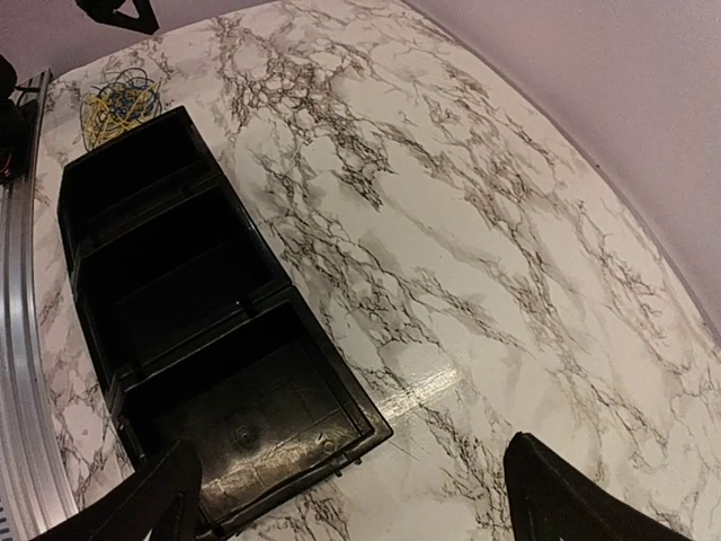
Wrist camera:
Prompt: Determine if the end effector, advanced 8 cm along its pointing direction, would still be short of the black tray near <274, 411>. (yes/no)
Response: yes

Prompt: Lateral offset, tool tip to the black tray near <274, 411>?
Response: Maybe 6 cm left.

